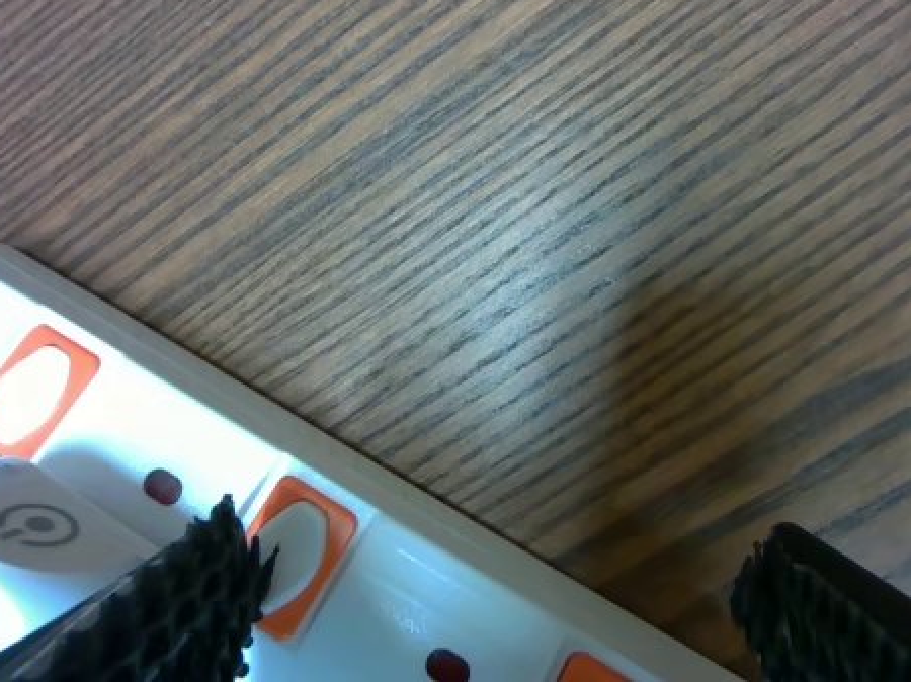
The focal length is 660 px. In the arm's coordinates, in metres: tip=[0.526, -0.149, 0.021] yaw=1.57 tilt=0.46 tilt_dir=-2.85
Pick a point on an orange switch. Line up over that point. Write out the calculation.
Orange switch: pixel (302, 513)
Where the gripper would land: (538, 505)
Gap right in the image: about -0.035 m
Gap up in the image: about 0.003 m
Image right, in the arm's axes = (cos(yaw), sin(yaw)) = (cos(1.57), sin(1.57)) = (0.001, 1.000)
Image up, in the arm's axes = (-sin(yaw), cos(yaw)) = (-1.000, 0.001)
Move = gap right * image right + gap up * image up = -0.035 * (0.001, 1.000) + 0.003 * (-1.000, 0.001) = (-0.003, -0.035) m
Goal = tip + move = (0.526, -0.149) + (-0.003, -0.035) = (0.523, -0.184) m
Distance to move = sqrt((-0.003)^2 + (-0.035)^2) = 0.035 m
Lined up already (within 0.02 m)? 0.035 >= 0.02, so no
